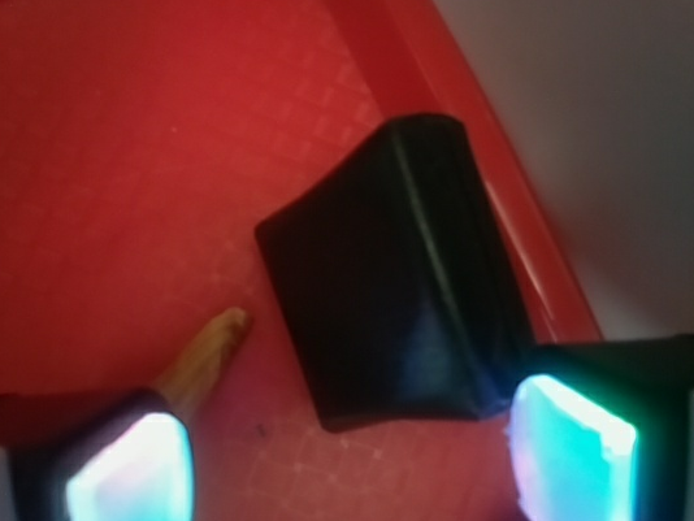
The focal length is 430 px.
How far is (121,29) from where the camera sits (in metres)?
0.108

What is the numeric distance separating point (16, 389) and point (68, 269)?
29 mm

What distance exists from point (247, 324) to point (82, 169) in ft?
0.181

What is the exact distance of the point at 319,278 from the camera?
0.089 m

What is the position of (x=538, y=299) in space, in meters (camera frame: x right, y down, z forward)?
(0.047, 0.010, 0.104)

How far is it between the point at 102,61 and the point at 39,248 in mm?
50

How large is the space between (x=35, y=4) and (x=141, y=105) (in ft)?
0.144

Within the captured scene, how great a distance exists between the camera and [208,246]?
103mm

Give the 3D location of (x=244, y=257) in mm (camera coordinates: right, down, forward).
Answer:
(-25, -1, 104)

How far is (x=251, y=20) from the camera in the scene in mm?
114

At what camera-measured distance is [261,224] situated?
0.099m

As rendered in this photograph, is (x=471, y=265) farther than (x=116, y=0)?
No

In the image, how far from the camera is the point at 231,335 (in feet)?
0.321

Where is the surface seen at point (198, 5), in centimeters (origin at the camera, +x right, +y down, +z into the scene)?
(-4.0, -6.9, 11.2)

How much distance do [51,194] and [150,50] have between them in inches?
1.75

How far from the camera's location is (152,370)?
97 millimetres

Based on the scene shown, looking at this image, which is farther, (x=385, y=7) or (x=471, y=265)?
(x=385, y=7)

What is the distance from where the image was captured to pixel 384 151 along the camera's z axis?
7.2 centimetres

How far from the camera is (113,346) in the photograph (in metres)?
0.096

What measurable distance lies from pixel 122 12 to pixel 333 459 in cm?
12.6

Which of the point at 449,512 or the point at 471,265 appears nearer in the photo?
the point at 471,265
